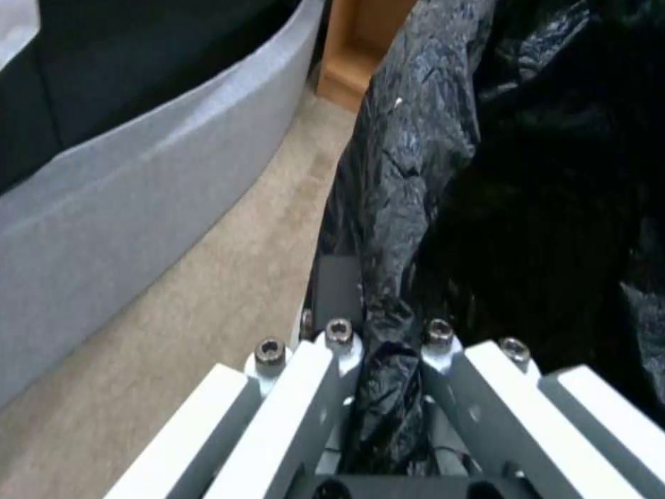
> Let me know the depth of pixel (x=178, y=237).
52.5 centimetres
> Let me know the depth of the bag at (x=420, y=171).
10.7 centimetres
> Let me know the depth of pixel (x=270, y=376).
8.8 centimetres
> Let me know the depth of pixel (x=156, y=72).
42.2 centimetres
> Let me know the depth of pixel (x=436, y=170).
10.9 centimetres
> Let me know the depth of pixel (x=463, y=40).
11.9 centimetres
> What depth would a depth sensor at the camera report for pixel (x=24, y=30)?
23.5 centimetres
